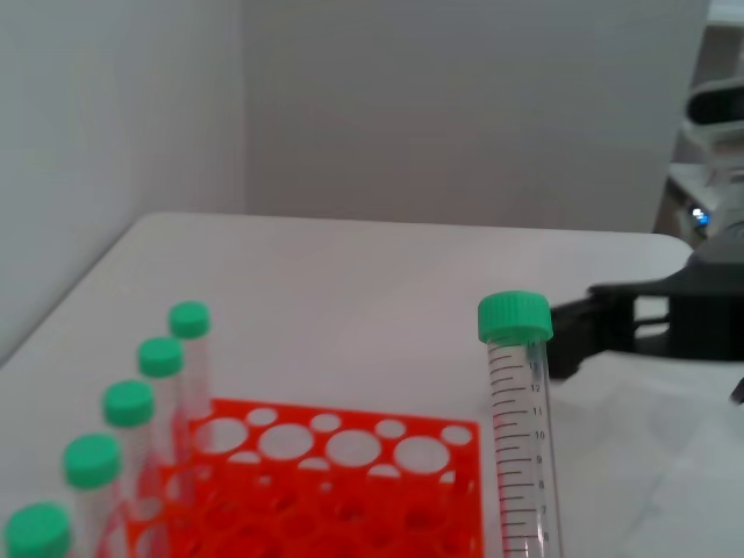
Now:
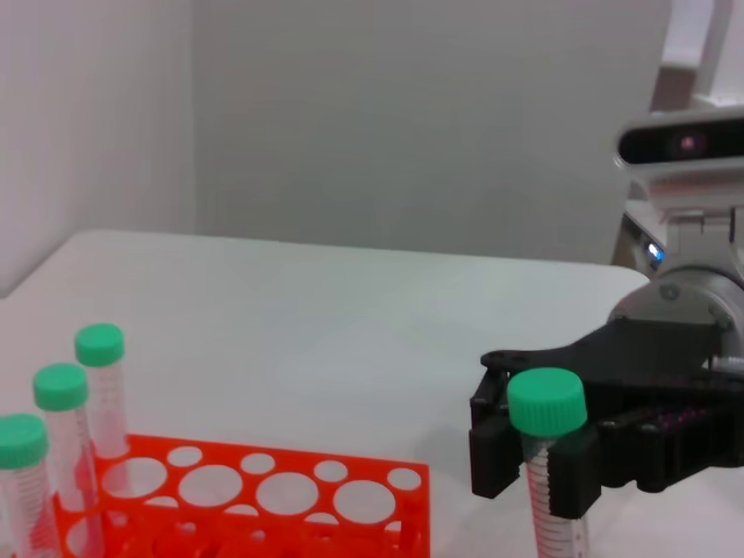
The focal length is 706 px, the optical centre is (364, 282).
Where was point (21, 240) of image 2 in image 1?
[94, 225]
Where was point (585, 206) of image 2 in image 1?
[629, 173]
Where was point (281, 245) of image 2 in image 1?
[332, 223]
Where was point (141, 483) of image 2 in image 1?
[223, 441]
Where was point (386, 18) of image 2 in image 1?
out of view
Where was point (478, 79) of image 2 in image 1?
[519, 51]
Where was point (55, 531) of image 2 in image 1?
[157, 483]
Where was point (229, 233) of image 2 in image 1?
[278, 210]
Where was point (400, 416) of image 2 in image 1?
[450, 381]
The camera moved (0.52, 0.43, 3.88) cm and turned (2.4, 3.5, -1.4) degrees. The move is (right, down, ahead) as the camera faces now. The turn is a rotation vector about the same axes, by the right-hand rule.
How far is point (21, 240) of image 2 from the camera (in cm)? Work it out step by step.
In image 1: (94, 225)
Lens distortion: small
Corrected for the turn = (94, 225) rotated by (-2.4, -3.5, 1.4) degrees = (45, 246)
Parallax in x = 45 - 21 = 24 px
Pixels from centre = 45 - 364 = -319 px
Depth = (focal length * move right - pixels from centre * move ahead) / parallax = (706 * 0.52 - (-319) * 3.88) / 24 = (367.12 - (-1237.72)) / 24 = 1604.84 / 24 = 66.9 cm
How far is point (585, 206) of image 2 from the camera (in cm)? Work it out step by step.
In image 1: (629, 173)
Lens distortion: small
Corrected for the turn = (629, 173) rotated by (-2.4, -3.5, 1.4) degrees = (582, 211)
Parallax in y = 211 - 206 = 5 px, too small to triangulate
Estimated depth ≈ 116.3 cm
